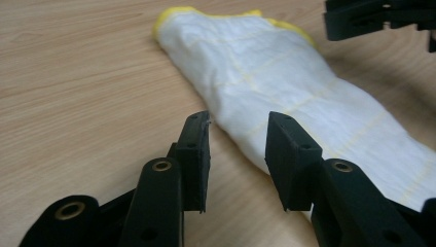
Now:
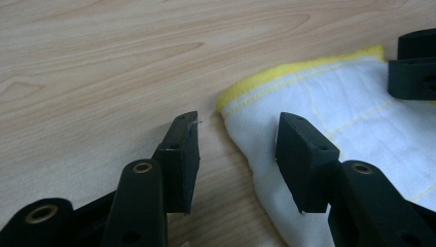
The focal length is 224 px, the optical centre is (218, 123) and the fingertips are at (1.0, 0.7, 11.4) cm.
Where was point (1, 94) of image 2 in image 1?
[15, 38]
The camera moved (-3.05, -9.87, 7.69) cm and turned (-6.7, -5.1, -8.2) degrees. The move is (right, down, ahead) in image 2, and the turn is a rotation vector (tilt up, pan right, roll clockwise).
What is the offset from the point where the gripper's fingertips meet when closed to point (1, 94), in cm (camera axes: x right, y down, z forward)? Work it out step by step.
In image 1: (15, 38)
Lens distortion: small
Without the rotation = (15, 38) rotated by (6.7, 5.1, 8.2) degrees = (54, -13)
Parallax in y = -13 - 94 = -107 px
Pixels from centre = -13 - 123 = -136 px
Depth = (focal length * move down - pixels from centre * move ahead) / parallax = (224 * (-9.87) - (-136) * 7.69) / (-107) = (-2210.88 - (-1045.84)) / (-107) = -1165.04 / (-107) = 10.9 cm
Right of the camera = (x - centre x) * depth / focal length = (1 - 218) * 10.9 / 224 = -10.6 cm
Down from the camera = (y - centre y) * depth / focal length = (94 - 123) * 10.9 / 224 = -1.4 cm
From the fingertips = (right, down, depth) - fingertips = (-10.6, -1.4, 10.9) - (1.0, 0.7, 11.4) = (-11.6, -2.1, -0.5) cm
Between the fingers? no
